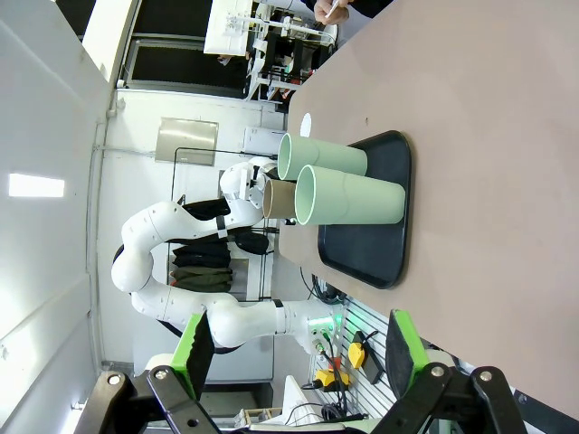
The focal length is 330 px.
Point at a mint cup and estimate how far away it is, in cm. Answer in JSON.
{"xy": [298, 151], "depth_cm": 55.5}
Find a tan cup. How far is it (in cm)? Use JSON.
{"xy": [280, 192], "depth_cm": 68.8}
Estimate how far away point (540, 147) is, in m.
0.262
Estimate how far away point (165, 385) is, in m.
0.094
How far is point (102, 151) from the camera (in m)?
3.695
